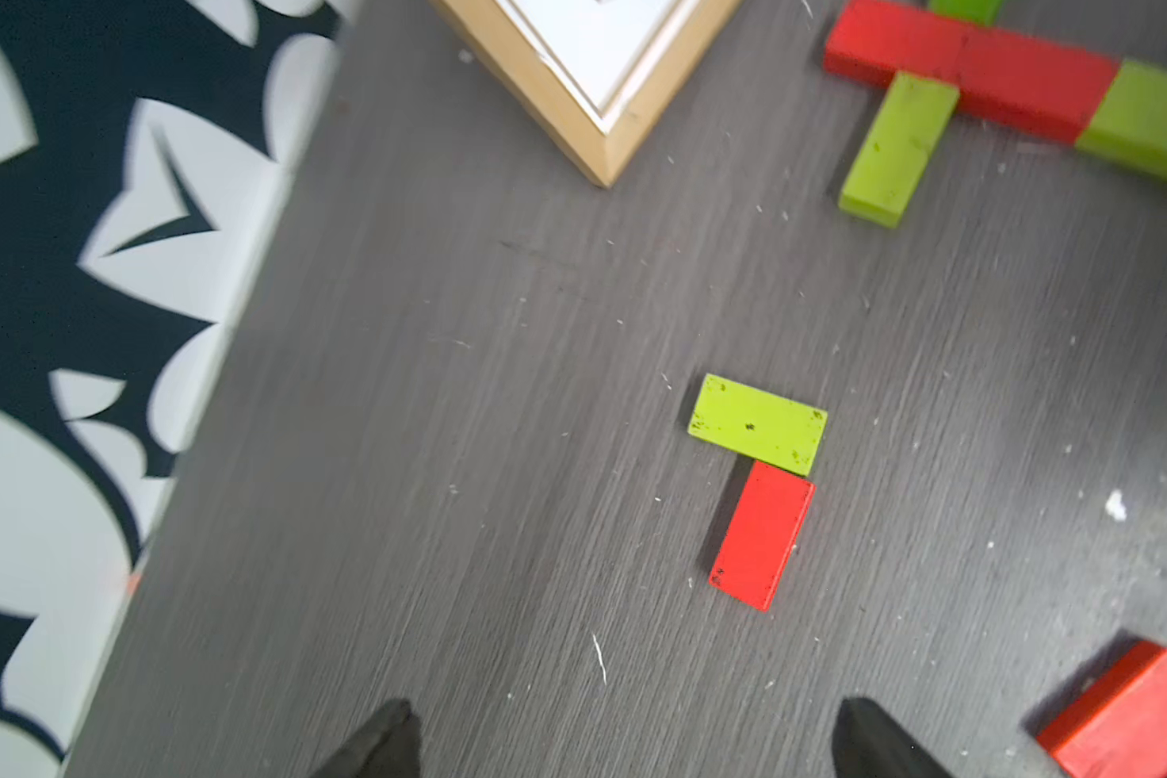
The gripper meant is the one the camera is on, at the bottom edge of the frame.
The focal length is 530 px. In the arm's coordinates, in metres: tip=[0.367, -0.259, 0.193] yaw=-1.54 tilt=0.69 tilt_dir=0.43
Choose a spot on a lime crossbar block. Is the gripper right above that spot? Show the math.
Lime crossbar block: pixel (755, 422)
Where the gripper would land: (731, 598)
Offset right in the picture: about 0.016 m
Offset up in the picture: about 0.078 m
Picture right, in the arm's axes = (cos(yaw), sin(yaw)) = (cos(-1.54), sin(-1.54)) = (0.031, -1.000)
Picture up, in the arm's axes = (-sin(yaw), cos(yaw)) = (1.000, 0.031)
Move = offset right * picture right + offset up * picture up = 0.016 * (0.031, -1.000) + 0.078 * (1.000, 0.031) = (0.078, -0.014) m
Target = tip + move = (0.367, -0.259) + (0.078, -0.014) = (0.445, -0.273) m
Length of the move = sqrt(0.078^2 + (-0.014)^2) = 0.079 m
Lined up (within 0.02 m)? 0.079 >= 0.02, so no
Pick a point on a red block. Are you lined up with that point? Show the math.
Red block: pixel (1151, 710)
Where the gripper would land: (731, 598)
Offset right in the picture: about 0.155 m
Offset up in the picture: about -0.032 m
Picture right, in the arm's axes = (cos(yaw), sin(yaw)) = (cos(-1.54), sin(-1.54)) = (0.031, -1.000)
Picture up, in the arm's axes = (-sin(yaw), cos(yaw)) = (1.000, 0.031)
Move = offset right * picture right + offset up * picture up = 0.155 * (0.031, -1.000) + (-0.032) * (1.000, 0.031) = (-0.027, -0.156) m
Target = tip + move = (0.367, -0.259) + (-0.027, -0.156) = (0.340, -0.415) m
Length of the move = sqrt((-0.027)^2 + (-0.156)^2) = 0.158 m
Lined up (within 0.02 m)? 0.158 >= 0.02, so no
